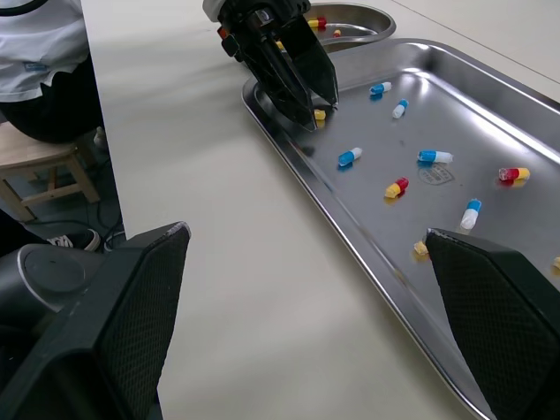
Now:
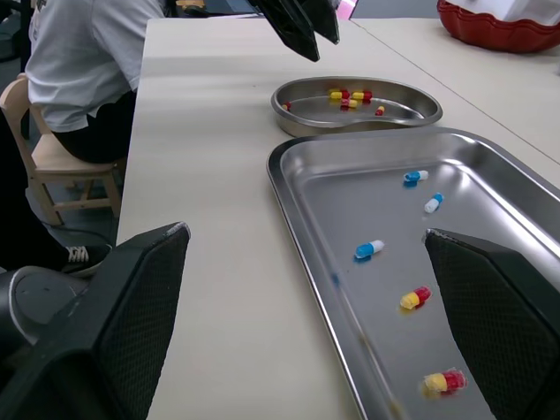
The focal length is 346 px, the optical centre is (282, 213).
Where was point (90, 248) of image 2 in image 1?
[72, 235]
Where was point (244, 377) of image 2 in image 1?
[264, 274]
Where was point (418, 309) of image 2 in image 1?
[400, 198]
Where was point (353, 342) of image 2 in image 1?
[351, 224]
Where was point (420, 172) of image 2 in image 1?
[383, 84]
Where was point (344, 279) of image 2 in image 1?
[332, 185]
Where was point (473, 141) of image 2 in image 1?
[428, 47]
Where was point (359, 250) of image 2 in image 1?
[341, 159]
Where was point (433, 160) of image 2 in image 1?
[393, 71]
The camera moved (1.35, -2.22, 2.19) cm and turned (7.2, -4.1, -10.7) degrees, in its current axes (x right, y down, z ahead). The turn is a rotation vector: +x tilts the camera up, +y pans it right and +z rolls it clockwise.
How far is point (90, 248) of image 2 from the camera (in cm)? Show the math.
Match in image 1: (72, 235)
Lens distortion: small
Corrected for the turn = (72, 235) rotated by (-7.2, 4.1, 10.7) degrees = (98, 241)
Disparity in x = 98 - 90 = 8 px, too small to triangulate
Estimated depth ≈ 113.1 cm
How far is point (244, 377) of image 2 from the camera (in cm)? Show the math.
Match in image 1: (264, 274)
Lens distortion: small
Corrected for the turn = (264, 274) rotated by (-7.2, 4.1, 10.7) degrees = (273, 317)
Disparity in y = 317 - 377 = -60 px
Pixels from centre = 317 - 213 = 104 px
Depth = (focal length * move down - pixels from centre * move ahead) / disparity = (346 * (-2.22) - 104 * 2.19) / (-60) = (-768.12 - 227.76) / (-60) = -995.88 / (-60) = 16.6 cm
